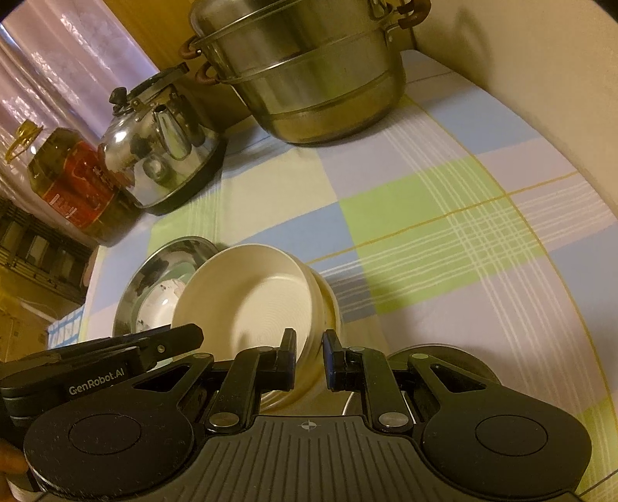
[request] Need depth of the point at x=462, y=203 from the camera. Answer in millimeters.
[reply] 257
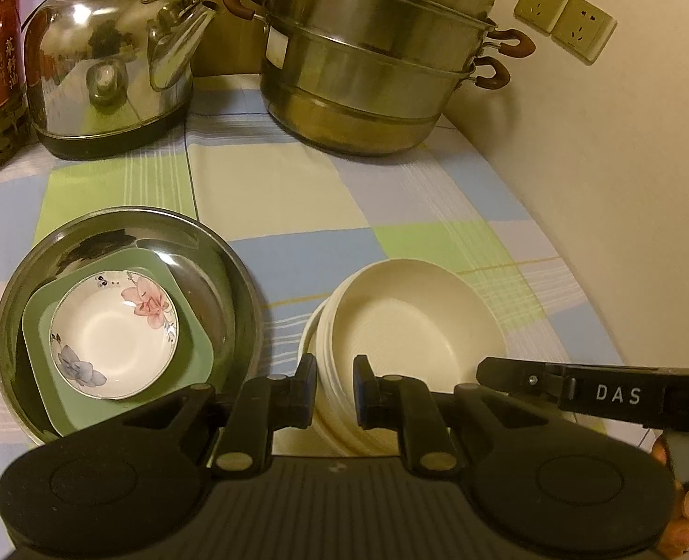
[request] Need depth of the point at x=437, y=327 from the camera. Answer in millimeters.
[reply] 220
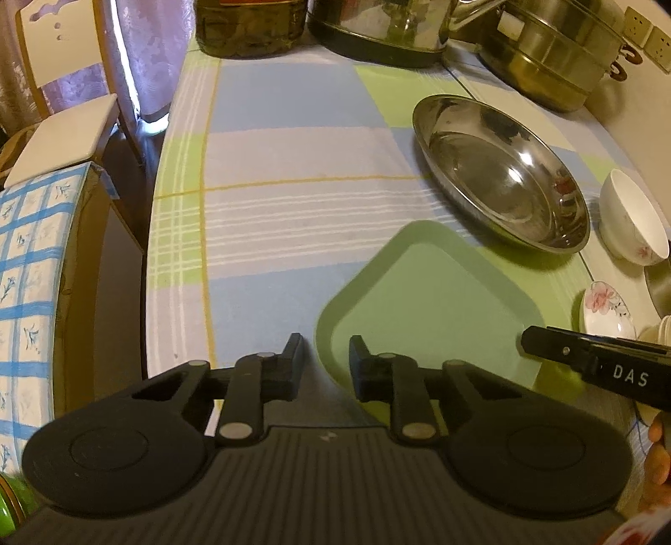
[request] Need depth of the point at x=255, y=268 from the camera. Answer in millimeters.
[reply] 191
